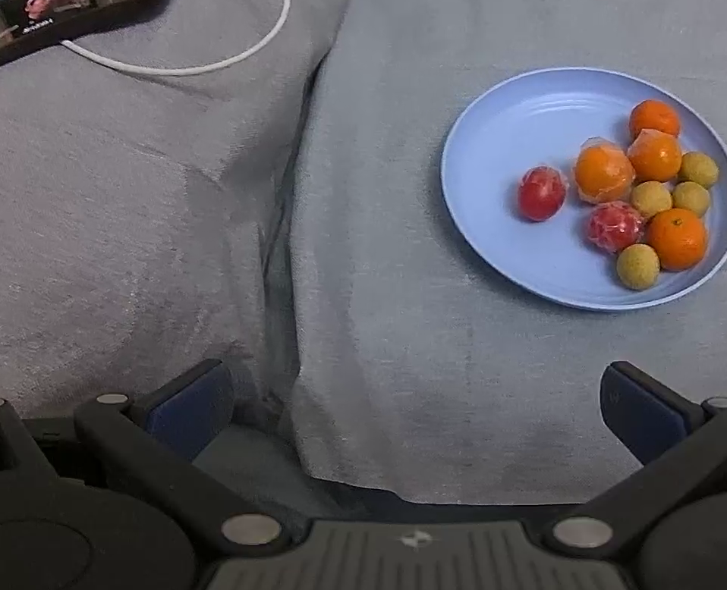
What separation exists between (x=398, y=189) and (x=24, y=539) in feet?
1.097

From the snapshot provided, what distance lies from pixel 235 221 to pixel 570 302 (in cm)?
18.2

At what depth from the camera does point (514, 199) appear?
34.5 centimetres

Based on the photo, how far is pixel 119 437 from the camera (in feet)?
0.278

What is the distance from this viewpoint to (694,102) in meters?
0.364

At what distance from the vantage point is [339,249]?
339mm

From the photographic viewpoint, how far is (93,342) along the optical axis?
216 millimetres

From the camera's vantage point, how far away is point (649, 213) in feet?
1.009

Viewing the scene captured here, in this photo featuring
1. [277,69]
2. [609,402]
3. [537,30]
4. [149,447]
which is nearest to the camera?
[149,447]

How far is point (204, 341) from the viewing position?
25.7 centimetres

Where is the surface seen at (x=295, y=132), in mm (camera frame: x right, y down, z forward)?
(-46, -107, 362)

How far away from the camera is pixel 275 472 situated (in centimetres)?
27.0

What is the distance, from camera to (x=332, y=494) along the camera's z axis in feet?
0.895

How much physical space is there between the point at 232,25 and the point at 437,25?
228 mm

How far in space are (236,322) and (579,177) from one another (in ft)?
0.709

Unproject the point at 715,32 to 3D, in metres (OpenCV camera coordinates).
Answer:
(0.316, -0.232, 0.395)

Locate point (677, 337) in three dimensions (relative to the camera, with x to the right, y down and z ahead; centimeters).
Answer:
(17.9, 2.8, 28.8)

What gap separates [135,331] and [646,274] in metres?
0.266

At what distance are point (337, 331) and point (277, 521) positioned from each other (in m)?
0.242

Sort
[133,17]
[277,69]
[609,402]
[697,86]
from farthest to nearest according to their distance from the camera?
[697,86] → [277,69] → [133,17] → [609,402]

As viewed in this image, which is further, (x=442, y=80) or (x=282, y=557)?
(x=442, y=80)

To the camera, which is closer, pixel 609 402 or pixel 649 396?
pixel 649 396
